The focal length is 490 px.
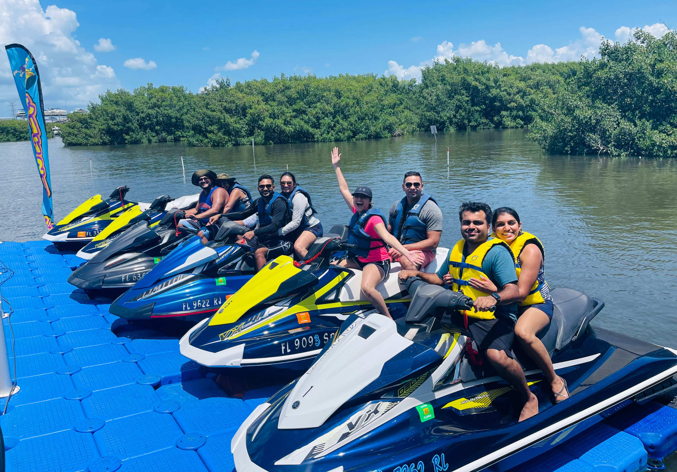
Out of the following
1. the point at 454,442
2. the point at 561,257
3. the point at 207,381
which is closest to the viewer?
the point at 454,442

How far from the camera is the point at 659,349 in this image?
4199 mm

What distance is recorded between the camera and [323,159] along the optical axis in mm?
33875

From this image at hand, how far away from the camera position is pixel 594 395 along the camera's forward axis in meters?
3.58

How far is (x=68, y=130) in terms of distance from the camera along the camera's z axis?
6869cm

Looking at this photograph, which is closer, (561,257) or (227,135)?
(561,257)

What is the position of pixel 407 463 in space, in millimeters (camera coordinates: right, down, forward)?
(397, 1303, 2830)

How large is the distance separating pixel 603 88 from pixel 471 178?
1189 cm

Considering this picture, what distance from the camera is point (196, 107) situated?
6078 cm

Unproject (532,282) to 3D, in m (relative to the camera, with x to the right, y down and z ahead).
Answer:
(1.40, 0.33, 3.56)

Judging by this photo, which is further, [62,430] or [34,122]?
[34,122]

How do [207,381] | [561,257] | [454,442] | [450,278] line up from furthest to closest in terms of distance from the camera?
[561,257] → [207,381] → [450,278] → [454,442]

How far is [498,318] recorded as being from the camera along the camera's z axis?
3438mm

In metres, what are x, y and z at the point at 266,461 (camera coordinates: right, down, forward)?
(-0.41, 1.30, 2.85)

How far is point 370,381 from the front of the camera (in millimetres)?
3102

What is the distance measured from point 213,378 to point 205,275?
1401mm

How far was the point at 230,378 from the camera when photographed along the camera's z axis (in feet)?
16.6

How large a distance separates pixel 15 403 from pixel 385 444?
143 inches

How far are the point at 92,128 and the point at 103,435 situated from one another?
74.5m

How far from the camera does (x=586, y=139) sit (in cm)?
2750

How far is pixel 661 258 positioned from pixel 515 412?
8.09 meters

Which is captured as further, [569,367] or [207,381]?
[207,381]

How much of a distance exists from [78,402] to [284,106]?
2160 inches
